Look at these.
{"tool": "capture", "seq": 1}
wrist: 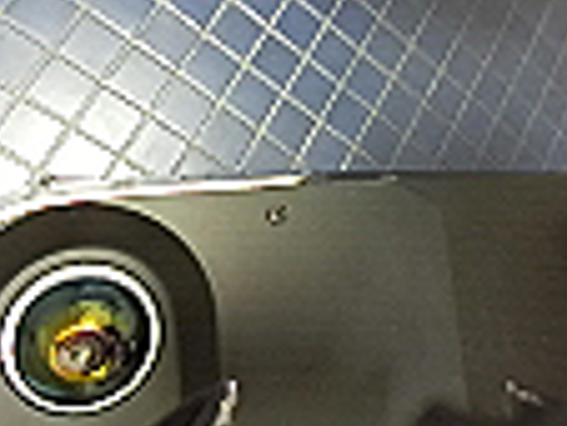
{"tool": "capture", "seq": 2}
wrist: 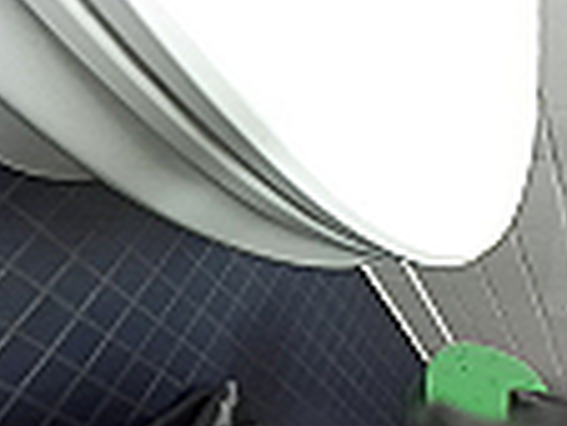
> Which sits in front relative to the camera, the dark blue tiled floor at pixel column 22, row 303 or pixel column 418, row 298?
The dark blue tiled floor at pixel column 22, row 303
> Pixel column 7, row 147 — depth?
Around 46.6 centimeters
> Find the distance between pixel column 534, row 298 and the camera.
Around 86.6 centimeters
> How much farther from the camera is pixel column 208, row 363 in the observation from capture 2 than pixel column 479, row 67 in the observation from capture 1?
10.4 centimeters
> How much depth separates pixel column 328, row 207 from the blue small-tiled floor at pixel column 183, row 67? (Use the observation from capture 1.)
Around 25.4 centimeters
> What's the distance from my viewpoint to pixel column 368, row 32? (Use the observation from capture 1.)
Around 55.4 centimeters
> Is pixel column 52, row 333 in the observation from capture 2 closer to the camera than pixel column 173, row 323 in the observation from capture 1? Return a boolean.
False
